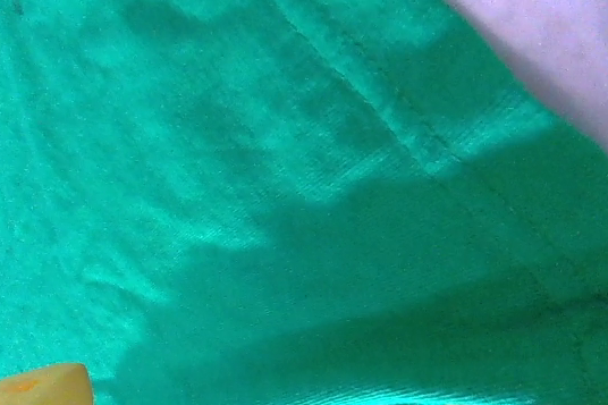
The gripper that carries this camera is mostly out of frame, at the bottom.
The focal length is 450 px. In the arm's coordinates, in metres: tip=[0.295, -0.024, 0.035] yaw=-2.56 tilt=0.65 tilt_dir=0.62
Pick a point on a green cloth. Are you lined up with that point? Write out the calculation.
Green cloth: at (252, 186)
Where the gripper would land if it went straight down: (324, 333)
Offset right in the image ≈ -0.023 m
Offset up in the image ≈ 0.033 m
Image right, in the arm's axes = (cos(yaw), sin(yaw)) = (cos(-2.56), sin(-2.56)) = (-0.836, -0.549)
Image up, in the arm's axes = (-sin(yaw), cos(yaw)) = (0.549, -0.836)
Move = offset right · image right + offset up · image up = -0.023 · (-0.836, -0.549) + 0.033 · (0.549, -0.836) = (0.037, -0.015) m
Target = tip + move = (0.295, -0.024) + (0.037, -0.015) = (0.332, -0.039) m
Length of the move = √(0.037² + (-0.015)²) = 0.040 m
Lined up (within 0.02 m)? 0.040 ≥ 0.02, so no
